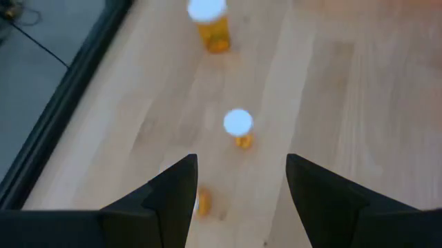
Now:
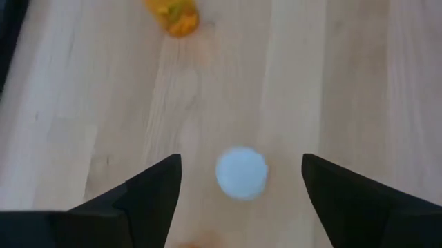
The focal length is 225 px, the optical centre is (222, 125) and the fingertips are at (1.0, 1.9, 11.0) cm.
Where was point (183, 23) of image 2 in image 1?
[218, 45]
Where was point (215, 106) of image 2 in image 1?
[230, 98]
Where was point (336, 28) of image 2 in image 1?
[316, 60]
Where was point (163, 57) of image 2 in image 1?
[202, 65]
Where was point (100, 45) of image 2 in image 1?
[162, 53]
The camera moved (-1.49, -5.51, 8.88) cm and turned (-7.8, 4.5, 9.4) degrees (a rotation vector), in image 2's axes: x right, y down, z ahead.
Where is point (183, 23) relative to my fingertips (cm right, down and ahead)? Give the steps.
Match in image 1: (218, 45)
Lens distortion: small
Corrected for the turn = (218, 45) rotated by (7.8, -4.5, -9.4) degrees = (183, 11)
Parallax in y = 11 - 23 = -12 px
Pixels from centre = 11 - 125 = -114 px
Depth = (focal length * move down - pixels from centre * move ahead) / parallax = (225 * (-5.51) - (-114) * 8.88) / (-12) = (-1239.75 - (-1012.32)) / (-12) = -227.43 / (-12) = 19.0 cm
Right of the camera = (x - centre x) * depth / focal length = (183 - 222) * 19.0 / 225 = -3.3 cm
Down from the camera = (y - centre y) * depth / focal length = (23 - 125) * 19.0 / 225 = -8.6 cm
Offset = (right, down, depth) - fingertips = (-3.3, -8.6, 19.0) - (1.0, 1.9, 11.0) = (-4.3, -10.5, 8.0) cm
Is that point where the fingertips would close? no
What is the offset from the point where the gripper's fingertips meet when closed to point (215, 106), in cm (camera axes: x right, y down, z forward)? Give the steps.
Match in image 1: (230, 98)
Lens distortion: small
Corrected for the turn = (230, 98) rotated by (7.8, -4.5, -9.4) degrees = (205, 67)
Parallax in y = 67 - 106 = -39 px
Pixels from centre = 67 - 125 = -58 px
Depth = (focal length * move down - pixels from centre * move ahead) / parallax = (225 * (-5.51) - (-58) * 8.88) / (-39) = (-1239.75 - (-515.04)) / (-39) = -724.71 / (-39) = 18.6 cm
Right of the camera = (x - centre x) * depth / focal length = (215 - 222) * 18.6 / 225 = -0.6 cm
Down from the camera = (y - centre y) * depth / focal length = (106 - 125) * 18.6 / 225 = -1.6 cm
Offset = (right, down, depth) - fingertips = (-0.6, -1.6, 18.6) - (1.0, 1.9, 11.0) = (-1.6, -3.5, 7.6) cm
Is that point where the fingertips would close? no
